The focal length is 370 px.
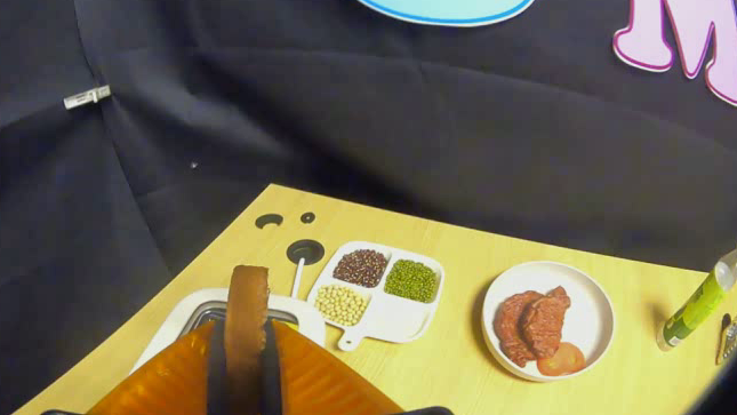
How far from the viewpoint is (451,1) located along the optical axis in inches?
16.62

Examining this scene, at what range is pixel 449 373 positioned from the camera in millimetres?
397

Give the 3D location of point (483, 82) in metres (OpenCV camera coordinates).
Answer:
(0.176, -0.193, 0.493)

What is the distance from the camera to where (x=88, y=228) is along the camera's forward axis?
628 mm

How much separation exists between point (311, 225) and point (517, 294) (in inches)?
13.56

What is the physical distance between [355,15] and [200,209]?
62.3 cm

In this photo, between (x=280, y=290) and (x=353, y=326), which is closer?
(x=353, y=326)

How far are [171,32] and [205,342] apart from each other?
0.68 meters

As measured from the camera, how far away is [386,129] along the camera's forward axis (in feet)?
1.94

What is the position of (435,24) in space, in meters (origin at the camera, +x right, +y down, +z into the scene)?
(0.111, -0.276, 0.453)

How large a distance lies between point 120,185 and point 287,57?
19.55 inches

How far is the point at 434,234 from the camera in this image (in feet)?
1.96

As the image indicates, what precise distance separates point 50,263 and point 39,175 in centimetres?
21.9

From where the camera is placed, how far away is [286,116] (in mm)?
630

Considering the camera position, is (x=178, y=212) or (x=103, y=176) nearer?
(x=103, y=176)

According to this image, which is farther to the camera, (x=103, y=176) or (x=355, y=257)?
(x=103, y=176)

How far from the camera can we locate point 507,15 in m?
0.41

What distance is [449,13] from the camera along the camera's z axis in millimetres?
435

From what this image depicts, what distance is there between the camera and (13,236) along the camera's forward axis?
1.515 ft

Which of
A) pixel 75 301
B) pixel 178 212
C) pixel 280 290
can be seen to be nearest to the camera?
pixel 280 290

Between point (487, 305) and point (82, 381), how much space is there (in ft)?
1.69

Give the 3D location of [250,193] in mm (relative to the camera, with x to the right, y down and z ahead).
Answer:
(-256, -34, 791)

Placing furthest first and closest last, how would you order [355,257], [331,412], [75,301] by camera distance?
[75,301] > [355,257] > [331,412]
